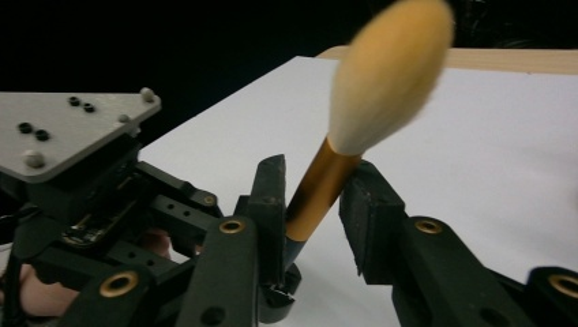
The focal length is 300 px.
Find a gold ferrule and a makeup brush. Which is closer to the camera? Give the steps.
Gold ferrule: at (331, 166), depth ≈ 8.7 cm
Makeup brush: at (390, 66), depth ≈ 6.0 cm
Comparison: 6.0 < 8.7
Closer to the camera: makeup brush
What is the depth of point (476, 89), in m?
0.317
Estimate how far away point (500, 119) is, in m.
0.268
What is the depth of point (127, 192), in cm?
15.8
